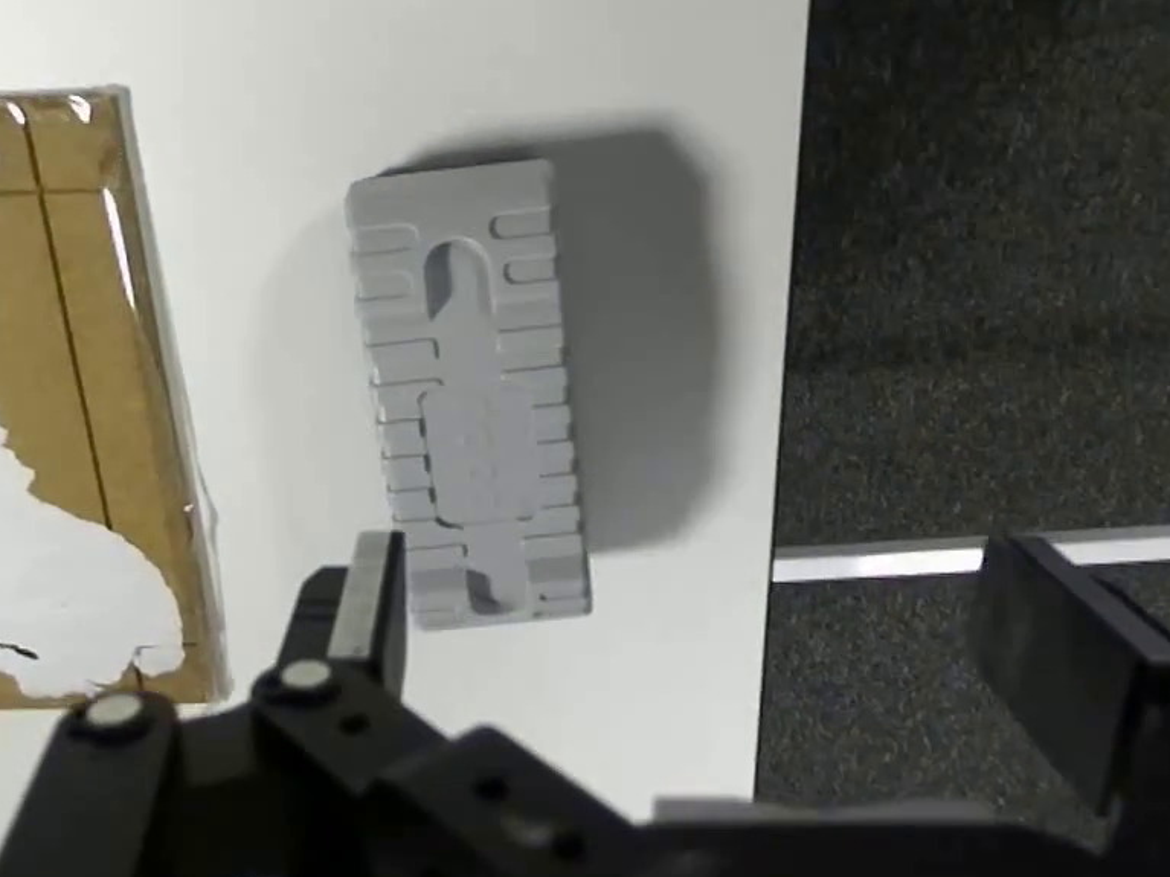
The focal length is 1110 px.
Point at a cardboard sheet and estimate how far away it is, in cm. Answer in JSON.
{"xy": [26, 311], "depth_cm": 32.7}
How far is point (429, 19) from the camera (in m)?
0.29
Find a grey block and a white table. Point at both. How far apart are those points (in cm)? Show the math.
Grey block: pixel (478, 401), depth ≈ 27.9 cm
White table: pixel (517, 20), depth ≈ 29.4 cm
Offset in the image plane ≈ 10.2 cm
Depth offset = 29.4 - 27.9 = 1.5 cm
Straight-line distance = sqrt(offset in the image plane^2 + depth offset^2) = sqrt(10.2^2 + 1.5^2) = 10.3 cm
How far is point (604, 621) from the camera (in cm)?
37.5
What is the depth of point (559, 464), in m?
0.29
